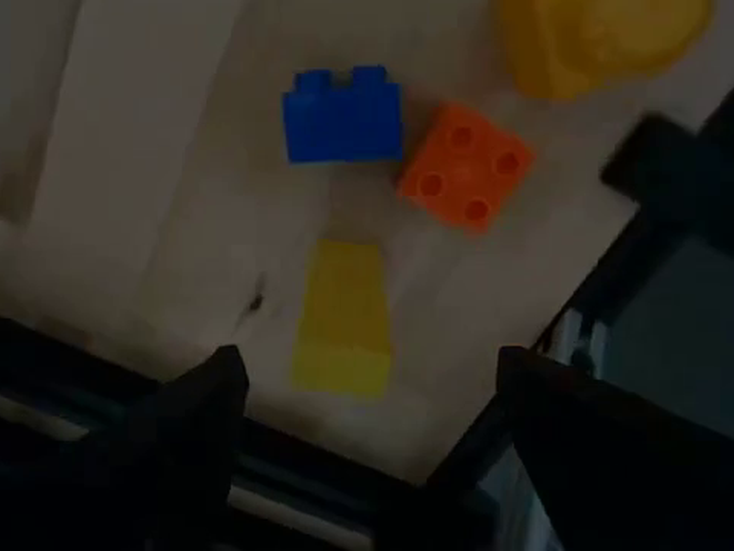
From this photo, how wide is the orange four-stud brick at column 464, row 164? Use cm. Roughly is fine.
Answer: 3 cm
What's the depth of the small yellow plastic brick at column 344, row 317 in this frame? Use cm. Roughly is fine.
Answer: 13 cm
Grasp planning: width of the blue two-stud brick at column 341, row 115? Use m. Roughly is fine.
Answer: 0.02 m
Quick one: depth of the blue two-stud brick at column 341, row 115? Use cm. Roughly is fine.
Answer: 13 cm
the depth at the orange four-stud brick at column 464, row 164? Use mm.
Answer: 146 mm
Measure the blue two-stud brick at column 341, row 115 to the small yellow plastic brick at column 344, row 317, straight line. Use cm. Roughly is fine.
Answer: 5 cm
